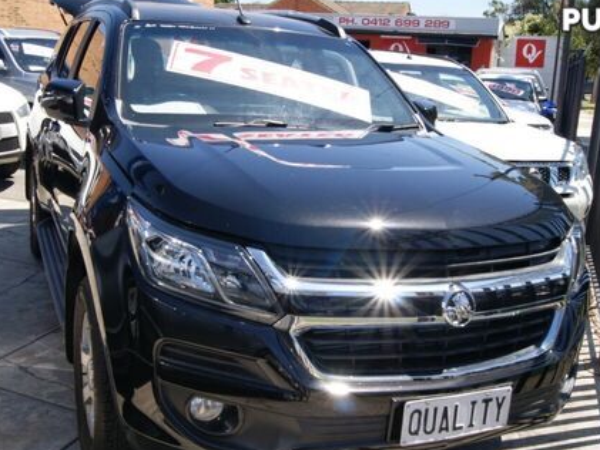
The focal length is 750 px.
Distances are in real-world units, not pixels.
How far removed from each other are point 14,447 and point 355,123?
6.88 ft

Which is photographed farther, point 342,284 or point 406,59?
point 406,59

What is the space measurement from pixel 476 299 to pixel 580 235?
71cm

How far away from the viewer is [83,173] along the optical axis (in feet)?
10.4

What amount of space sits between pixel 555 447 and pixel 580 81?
9458mm

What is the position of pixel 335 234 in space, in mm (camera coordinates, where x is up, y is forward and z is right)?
(-28, 2272, 108)

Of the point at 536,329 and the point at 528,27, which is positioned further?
the point at 528,27

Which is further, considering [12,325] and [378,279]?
[12,325]

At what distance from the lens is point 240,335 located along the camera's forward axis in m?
2.17

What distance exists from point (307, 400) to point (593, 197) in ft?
18.1

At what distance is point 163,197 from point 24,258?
3.88 metres

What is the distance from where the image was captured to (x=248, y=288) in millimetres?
2206

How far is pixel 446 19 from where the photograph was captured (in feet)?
116

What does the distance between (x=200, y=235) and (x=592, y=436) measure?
2412 millimetres

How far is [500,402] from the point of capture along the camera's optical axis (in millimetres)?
2454

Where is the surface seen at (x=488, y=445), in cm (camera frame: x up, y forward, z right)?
(-99, 340, 85)

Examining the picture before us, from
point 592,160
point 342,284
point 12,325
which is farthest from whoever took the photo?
point 592,160

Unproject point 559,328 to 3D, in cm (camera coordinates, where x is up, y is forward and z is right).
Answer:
(-36, 263, 90)

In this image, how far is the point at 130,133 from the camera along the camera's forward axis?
2.96m

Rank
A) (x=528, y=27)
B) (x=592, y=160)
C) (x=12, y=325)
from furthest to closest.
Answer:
(x=528, y=27)
(x=592, y=160)
(x=12, y=325)

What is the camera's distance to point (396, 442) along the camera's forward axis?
230 centimetres

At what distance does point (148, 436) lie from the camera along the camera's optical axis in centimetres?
226

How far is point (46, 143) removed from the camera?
4.28m
